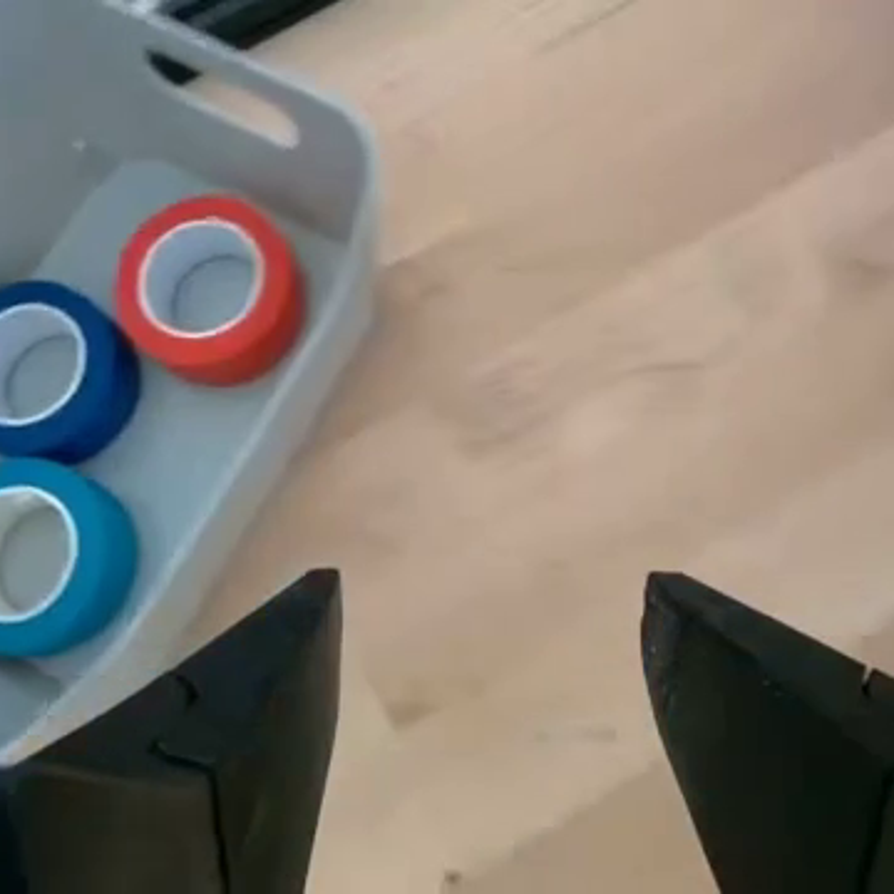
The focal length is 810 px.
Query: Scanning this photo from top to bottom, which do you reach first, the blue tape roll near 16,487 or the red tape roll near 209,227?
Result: The red tape roll.
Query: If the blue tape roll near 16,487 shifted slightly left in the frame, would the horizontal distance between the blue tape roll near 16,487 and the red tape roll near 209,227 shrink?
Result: No.
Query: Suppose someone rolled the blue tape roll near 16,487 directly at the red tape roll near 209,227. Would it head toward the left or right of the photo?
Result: Right.
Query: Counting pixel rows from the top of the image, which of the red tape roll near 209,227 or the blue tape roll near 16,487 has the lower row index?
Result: The red tape roll.
